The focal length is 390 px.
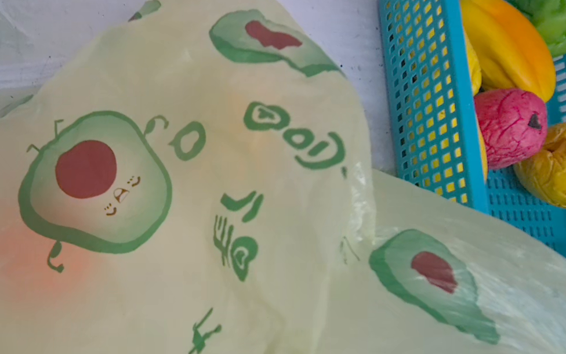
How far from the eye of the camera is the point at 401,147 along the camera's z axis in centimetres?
39.8

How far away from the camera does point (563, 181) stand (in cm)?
41.2

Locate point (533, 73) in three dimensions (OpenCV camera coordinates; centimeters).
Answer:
(22.1, -8.5, 44.5)

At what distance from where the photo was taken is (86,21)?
31.6cm

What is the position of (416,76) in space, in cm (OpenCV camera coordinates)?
(10.5, -7.6, 37.8)

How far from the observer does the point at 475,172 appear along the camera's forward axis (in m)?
0.299

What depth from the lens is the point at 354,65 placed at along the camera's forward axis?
42.3cm

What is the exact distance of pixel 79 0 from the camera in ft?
1.041

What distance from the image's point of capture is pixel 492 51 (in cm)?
44.1

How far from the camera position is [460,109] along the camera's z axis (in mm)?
308

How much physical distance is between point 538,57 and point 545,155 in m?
0.089

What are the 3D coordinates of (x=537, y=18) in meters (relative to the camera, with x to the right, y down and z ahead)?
(0.229, -0.135, 0.461)

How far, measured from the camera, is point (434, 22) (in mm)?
358
